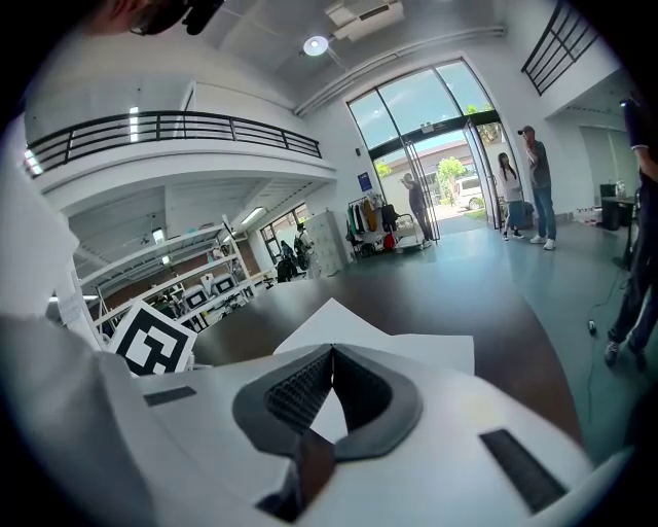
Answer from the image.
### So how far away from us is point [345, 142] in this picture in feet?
11.1 ft

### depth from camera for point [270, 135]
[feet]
8.3 ft

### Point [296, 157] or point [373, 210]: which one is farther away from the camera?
point [373, 210]

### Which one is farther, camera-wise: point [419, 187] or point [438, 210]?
point [438, 210]

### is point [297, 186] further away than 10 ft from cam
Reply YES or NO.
YES

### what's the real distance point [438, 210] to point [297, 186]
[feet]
12.6 ft

